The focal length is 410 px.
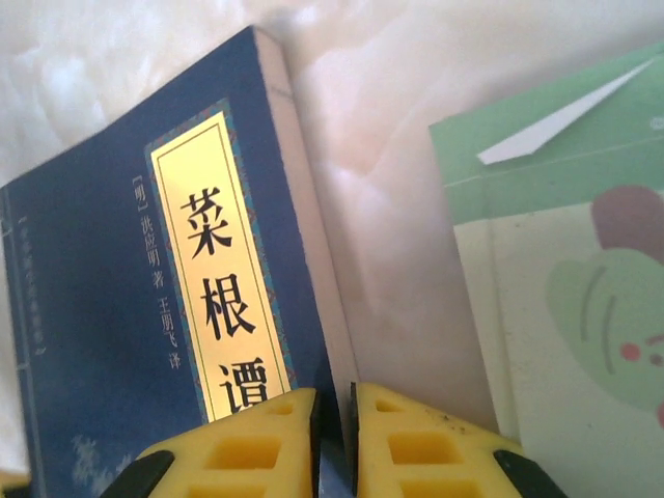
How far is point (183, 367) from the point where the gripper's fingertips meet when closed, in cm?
4.4

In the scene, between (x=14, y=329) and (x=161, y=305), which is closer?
(x=161, y=305)

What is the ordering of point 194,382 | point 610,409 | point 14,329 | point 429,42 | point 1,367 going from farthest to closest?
point 1,367 > point 14,329 > point 194,382 > point 429,42 > point 610,409

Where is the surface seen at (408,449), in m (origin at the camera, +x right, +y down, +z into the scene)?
(0.013, 0.034, 0.071)

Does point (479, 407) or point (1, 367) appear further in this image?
point (1, 367)

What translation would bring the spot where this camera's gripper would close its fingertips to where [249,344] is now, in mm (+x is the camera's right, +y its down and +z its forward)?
(-20, -13, 5)

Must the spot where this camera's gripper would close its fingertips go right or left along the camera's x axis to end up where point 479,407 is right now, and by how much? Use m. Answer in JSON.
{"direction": "right", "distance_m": 0.030}

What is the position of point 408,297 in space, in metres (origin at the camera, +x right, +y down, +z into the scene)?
(0.017, 0.010, 0.089)

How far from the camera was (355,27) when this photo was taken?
90mm

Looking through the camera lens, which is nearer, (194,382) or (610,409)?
(610,409)

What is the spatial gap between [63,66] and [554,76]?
16.2 cm

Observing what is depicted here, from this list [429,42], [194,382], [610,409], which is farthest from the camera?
[194,382]

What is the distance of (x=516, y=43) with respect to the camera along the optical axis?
0.075m

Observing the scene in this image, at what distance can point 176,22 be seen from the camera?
0.117 m

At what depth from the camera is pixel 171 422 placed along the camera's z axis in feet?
0.372

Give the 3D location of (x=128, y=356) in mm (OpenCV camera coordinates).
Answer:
(-61, 31, 121)

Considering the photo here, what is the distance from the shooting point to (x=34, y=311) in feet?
0.475

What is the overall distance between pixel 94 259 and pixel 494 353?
118mm

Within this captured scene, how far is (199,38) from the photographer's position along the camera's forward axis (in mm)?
114

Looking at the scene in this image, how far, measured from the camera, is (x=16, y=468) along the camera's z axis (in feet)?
0.640

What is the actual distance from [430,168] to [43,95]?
0.158 m

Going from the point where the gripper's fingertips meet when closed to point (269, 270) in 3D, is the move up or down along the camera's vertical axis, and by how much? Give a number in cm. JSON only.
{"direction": "up", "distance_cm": 3.1}

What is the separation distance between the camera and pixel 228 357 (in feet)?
0.332

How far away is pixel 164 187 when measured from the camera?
109 millimetres

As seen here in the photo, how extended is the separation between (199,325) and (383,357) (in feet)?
0.157

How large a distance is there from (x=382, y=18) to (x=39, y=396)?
0.164 metres

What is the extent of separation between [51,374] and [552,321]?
0.157m
